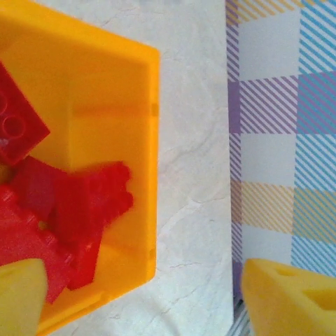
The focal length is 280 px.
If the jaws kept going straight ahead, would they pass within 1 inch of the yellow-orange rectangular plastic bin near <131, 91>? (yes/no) No
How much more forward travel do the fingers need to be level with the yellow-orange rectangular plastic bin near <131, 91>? Roughly 9.4 centimetres
